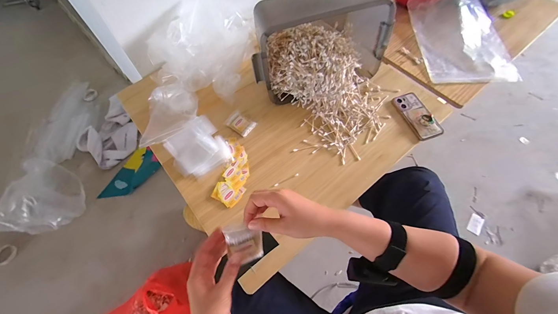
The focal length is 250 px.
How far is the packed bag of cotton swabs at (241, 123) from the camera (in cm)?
75.4
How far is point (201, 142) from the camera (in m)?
0.701
